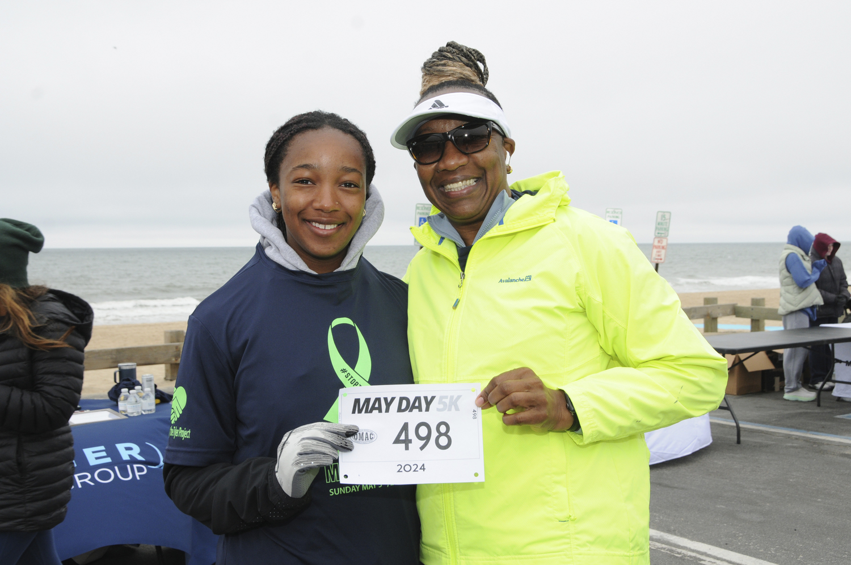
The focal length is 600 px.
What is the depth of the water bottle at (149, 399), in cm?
429.7
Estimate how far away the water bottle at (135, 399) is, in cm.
422.3
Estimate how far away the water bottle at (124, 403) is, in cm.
426.8
